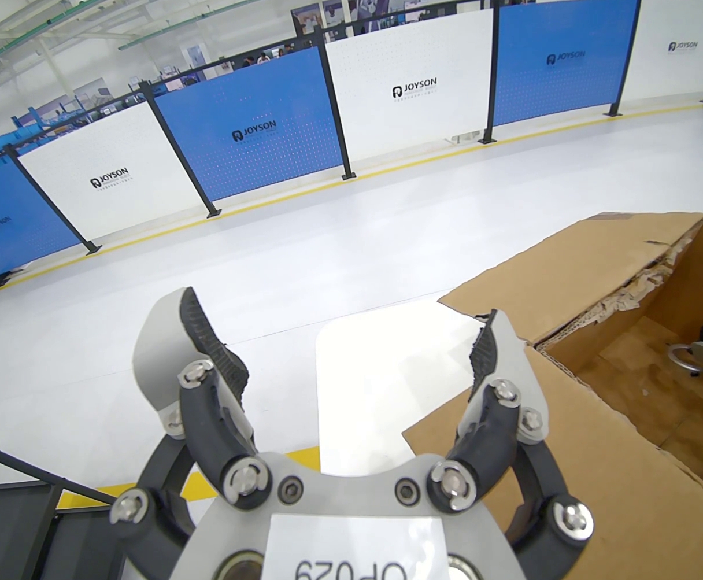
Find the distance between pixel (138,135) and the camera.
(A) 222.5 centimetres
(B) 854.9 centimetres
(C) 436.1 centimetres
A
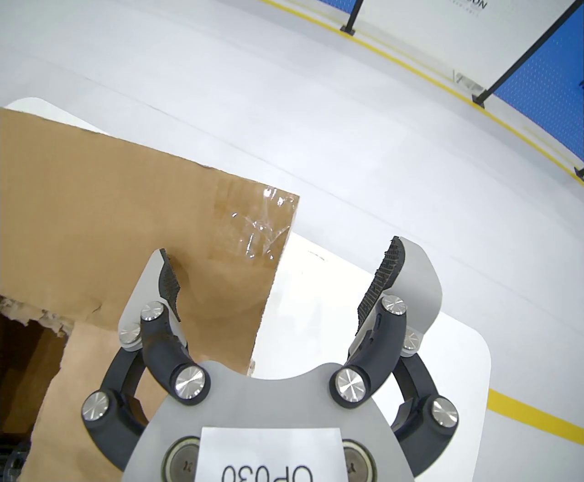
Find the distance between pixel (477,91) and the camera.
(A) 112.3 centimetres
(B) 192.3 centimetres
B
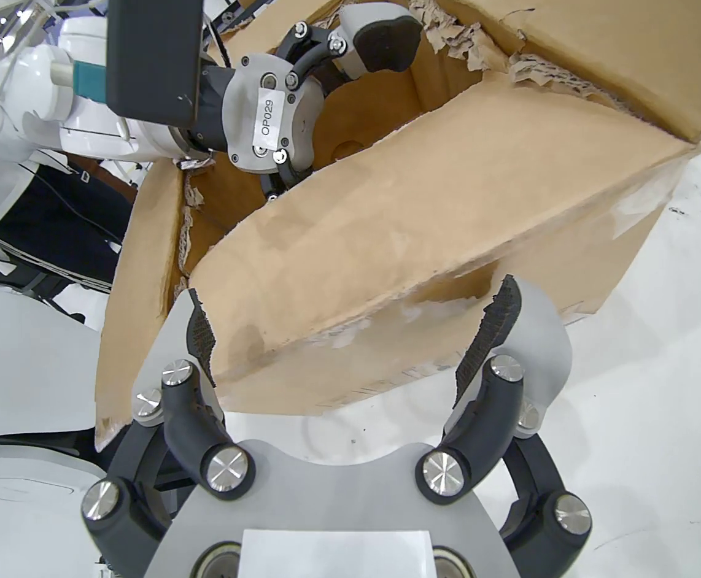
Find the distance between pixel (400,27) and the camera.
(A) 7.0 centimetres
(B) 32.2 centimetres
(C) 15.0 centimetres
C
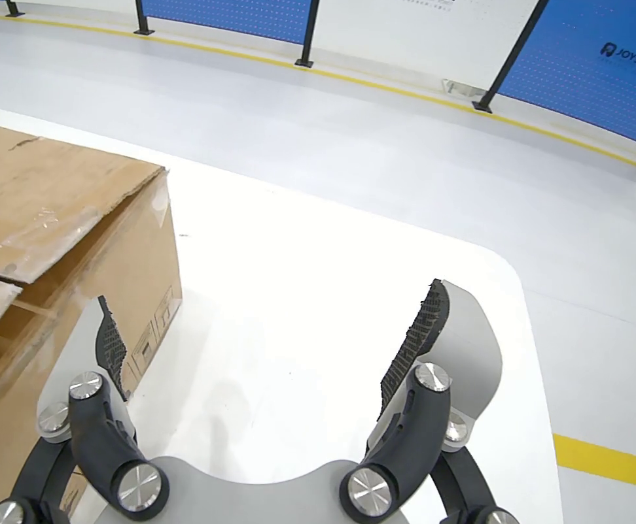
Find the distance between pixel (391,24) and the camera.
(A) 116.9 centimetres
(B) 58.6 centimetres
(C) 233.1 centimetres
C
